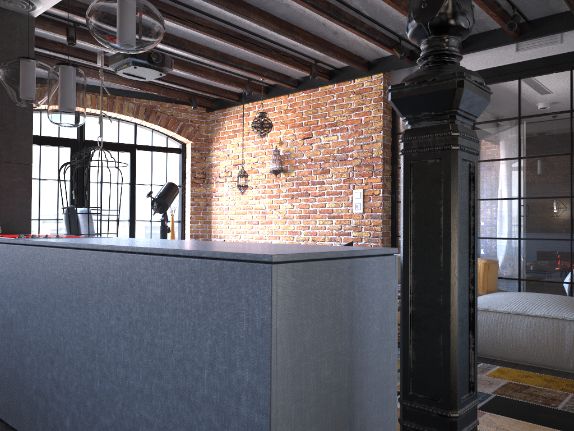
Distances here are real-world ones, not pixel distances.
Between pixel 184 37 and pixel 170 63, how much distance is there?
82 cm

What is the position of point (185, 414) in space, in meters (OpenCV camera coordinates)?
(-0.28, 0.54, 1.39)

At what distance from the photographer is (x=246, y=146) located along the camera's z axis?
22.1ft

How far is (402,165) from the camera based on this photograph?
1271 mm

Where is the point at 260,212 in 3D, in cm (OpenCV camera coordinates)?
(-34, -8, 653)

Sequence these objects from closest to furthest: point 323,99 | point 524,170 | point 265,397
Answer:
1. point 265,397
2. point 524,170
3. point 323,99

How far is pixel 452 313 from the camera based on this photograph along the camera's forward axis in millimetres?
1180

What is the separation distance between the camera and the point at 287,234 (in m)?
6.22

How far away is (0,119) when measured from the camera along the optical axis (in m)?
3.44

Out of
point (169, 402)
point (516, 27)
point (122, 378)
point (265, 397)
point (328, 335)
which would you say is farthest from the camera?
point (516, 27)

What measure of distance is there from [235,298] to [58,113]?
76.6 inches

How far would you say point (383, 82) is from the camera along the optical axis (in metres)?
5.36

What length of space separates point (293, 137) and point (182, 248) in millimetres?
4853

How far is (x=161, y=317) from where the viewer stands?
4.83ft

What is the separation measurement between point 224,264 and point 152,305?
0.35 meters

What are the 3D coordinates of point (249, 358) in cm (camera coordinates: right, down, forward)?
(-9, 34, 122)

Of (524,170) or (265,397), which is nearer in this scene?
(265,397)

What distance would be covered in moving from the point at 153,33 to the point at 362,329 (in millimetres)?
1709

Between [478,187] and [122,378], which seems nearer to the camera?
[122,378]

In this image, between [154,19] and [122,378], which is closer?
[122,378]

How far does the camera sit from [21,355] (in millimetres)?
2146

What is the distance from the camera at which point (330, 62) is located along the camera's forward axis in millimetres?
5481

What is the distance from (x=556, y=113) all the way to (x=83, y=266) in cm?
423
